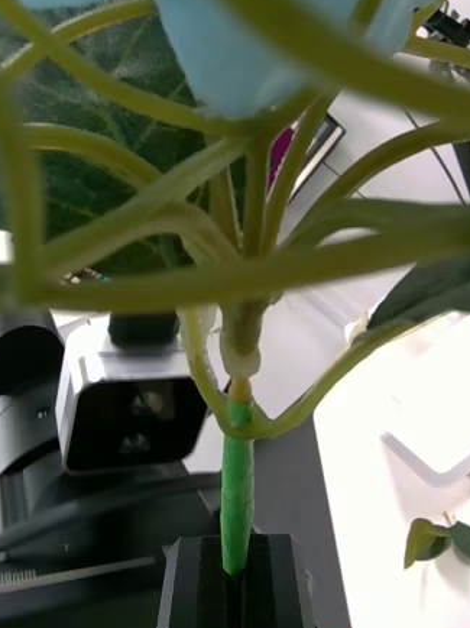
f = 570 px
Comparing the spot at [263, 389] with the spot at [9, 611], the nearer to the camera is the spot at [9, 611].
Comparing the spot at [320, 168] with the spot at [343, 416], the nearer to the camera is the spot at [343, 416].
Comparing the spot at [279, 408] with the spot at [453, 34], the nearer to the camera is the spot at [453, 34].
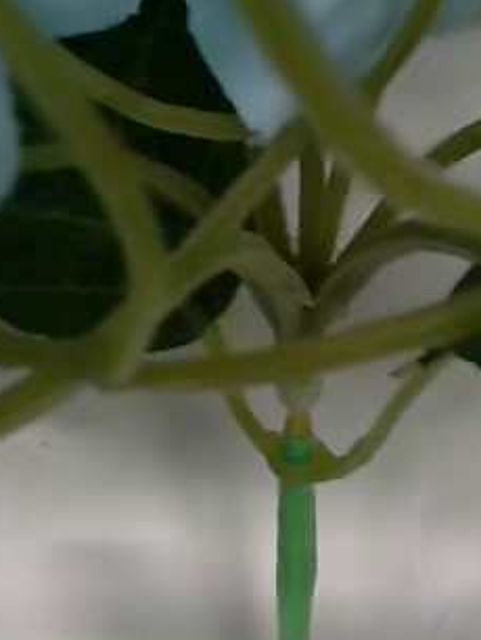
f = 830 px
Comparing the spot at [465, 532] with the spot at [467, 99], the nearer to the camera is the spot at [467, 99].
